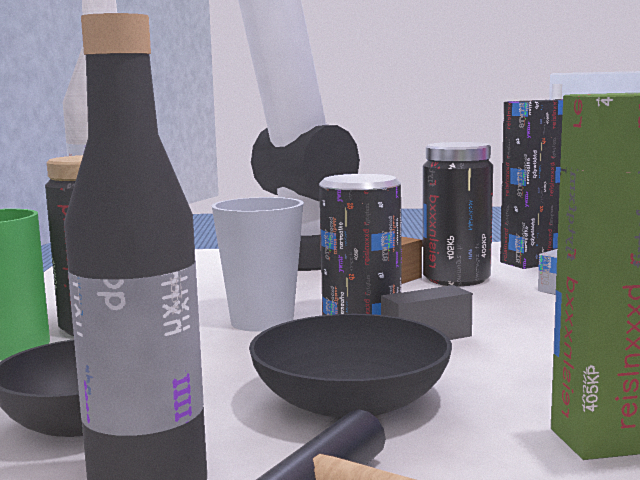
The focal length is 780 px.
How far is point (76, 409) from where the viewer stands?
1.401 feet

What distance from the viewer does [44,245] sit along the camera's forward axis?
4.26 metres

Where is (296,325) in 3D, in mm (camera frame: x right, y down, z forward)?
(-16, 59, 542)

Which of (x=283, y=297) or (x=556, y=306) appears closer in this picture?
(x=556, y=306)

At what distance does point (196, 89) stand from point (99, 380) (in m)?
5.42

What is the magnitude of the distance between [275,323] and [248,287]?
0.04 m

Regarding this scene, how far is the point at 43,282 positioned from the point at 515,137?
1.591ft

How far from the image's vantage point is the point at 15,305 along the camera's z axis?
1.925 ft

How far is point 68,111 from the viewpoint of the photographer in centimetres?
68.6

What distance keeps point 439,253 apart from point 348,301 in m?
0.17

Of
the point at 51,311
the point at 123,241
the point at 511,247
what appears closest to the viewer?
the point at 123,241

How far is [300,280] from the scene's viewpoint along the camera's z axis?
803 mm

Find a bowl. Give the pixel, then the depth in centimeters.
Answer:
[350, 358], 54.3 centimeters

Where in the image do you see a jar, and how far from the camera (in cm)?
[457, 213], 74.6 cm

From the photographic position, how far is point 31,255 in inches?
23.43

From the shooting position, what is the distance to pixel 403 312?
1.928ft

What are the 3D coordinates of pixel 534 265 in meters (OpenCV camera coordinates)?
(0.228, 0.027, 0.833)

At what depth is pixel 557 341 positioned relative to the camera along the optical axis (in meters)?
0.44

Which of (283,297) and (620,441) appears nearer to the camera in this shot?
(620,441)
